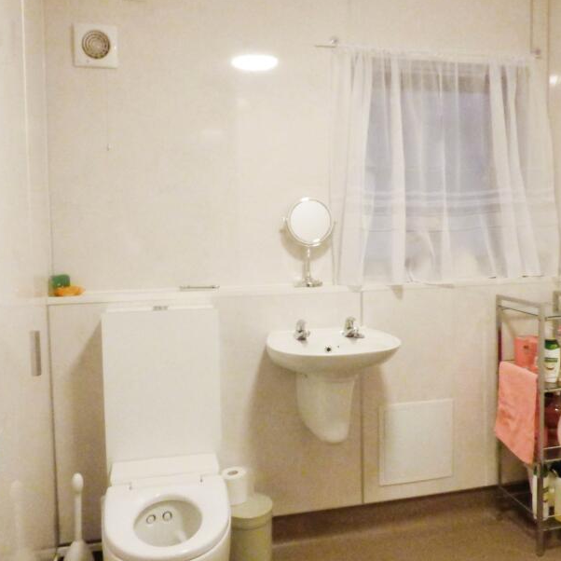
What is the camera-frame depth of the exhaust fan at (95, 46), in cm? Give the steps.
Edges: (72, 46), (117, 46)
Real span across the line of sight ≈ 17.3 cm
Apparent span = 117 - 72 = 45 px
Focal length ≈ 550 px
Depth = focal length · real span / apparent span = 550 · 17.3 / 45 = 211.4 cm
